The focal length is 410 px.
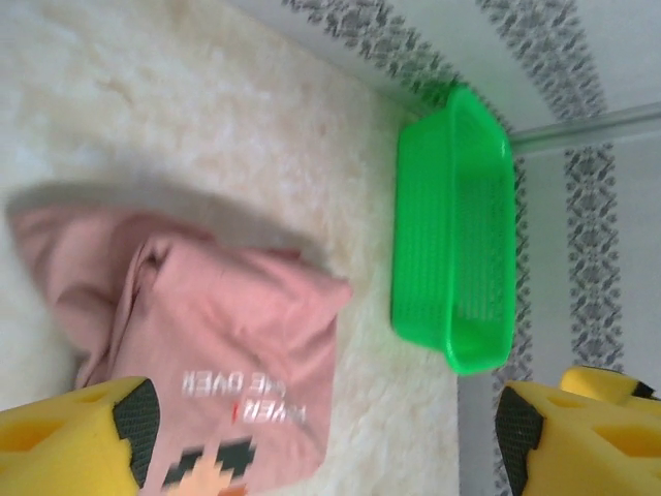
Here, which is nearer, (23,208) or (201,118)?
(23,208)

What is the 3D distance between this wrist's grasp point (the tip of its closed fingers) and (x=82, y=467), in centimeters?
4.9

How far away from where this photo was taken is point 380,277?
0.537 meters

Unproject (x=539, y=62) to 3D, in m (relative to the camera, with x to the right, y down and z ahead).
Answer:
(0.258, -0.225, 0.479)

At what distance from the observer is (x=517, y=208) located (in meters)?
0.737

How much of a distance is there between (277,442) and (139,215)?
0.205m

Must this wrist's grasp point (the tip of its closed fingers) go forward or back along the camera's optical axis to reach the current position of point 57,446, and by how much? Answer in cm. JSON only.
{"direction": "back", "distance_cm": 3.0}

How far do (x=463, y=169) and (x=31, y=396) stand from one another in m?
0.675

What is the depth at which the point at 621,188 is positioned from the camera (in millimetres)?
640

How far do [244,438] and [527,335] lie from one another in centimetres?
59.4

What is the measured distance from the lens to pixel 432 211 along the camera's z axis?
0.507 meters

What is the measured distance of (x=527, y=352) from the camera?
0.717 m

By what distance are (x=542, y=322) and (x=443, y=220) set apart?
0.358 meters

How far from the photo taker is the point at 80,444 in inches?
2.65

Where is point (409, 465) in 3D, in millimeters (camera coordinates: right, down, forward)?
(123, 308, 580)

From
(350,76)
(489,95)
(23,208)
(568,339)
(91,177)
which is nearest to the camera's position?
(23,208)

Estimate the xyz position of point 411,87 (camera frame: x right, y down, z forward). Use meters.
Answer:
(0.117, -0.218, 0.537)

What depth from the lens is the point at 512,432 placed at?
8.8 centimetres

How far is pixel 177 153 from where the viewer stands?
12.47 inches

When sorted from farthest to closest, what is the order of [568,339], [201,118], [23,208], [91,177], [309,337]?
1. [568,339]
2. [309,337]
3. [201,118]
4. [91,177]
5. [23,208]

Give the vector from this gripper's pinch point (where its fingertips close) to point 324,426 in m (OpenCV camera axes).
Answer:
(0.000, 0.130, 0.287)

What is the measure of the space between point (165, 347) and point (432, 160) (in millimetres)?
398

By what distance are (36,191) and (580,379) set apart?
395mm

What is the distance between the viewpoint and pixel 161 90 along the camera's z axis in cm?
30.8

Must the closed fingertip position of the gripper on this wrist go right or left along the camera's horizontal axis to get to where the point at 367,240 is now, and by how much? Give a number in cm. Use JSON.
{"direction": "right", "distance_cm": 5.4}
